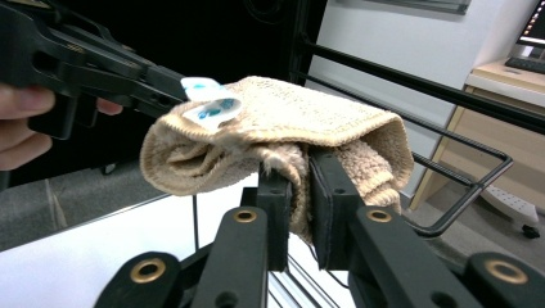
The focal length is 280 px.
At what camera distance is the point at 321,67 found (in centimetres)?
161.7

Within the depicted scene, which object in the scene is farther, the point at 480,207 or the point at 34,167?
the point at 480,207

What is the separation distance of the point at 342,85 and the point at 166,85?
1.516 metres

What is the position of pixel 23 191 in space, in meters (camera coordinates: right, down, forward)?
(-1.148, 0.177, 1.282)

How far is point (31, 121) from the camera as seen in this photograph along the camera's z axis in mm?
132

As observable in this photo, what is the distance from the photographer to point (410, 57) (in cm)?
122.4

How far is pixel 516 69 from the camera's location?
109.1cm

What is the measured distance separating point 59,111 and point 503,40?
5.040ft

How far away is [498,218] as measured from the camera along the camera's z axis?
57.22 inches

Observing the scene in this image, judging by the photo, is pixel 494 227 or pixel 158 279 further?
pixel 494 227

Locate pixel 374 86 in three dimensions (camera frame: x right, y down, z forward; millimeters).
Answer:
(516, -338, 1401)

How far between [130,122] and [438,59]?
1405 millimetres

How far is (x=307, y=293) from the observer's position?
0.360 m

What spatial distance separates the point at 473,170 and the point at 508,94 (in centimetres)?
34.7

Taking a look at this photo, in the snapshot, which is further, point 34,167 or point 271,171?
point 34,167

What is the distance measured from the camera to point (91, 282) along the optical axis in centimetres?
34.3

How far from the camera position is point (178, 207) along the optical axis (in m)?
0.468

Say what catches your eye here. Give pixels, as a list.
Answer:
- tag (208, 105)
- basket (481, 186)
